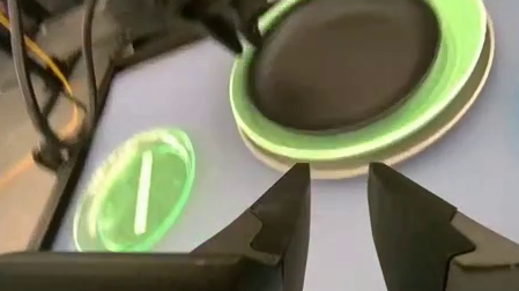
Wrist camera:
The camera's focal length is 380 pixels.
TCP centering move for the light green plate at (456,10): 127 mm to the right and 27 mm up
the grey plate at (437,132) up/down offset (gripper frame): 57 mm down
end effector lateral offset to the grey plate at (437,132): 93 mm to the right
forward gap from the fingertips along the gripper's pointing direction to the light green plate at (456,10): 251 mm
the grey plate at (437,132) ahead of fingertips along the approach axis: 169 mm
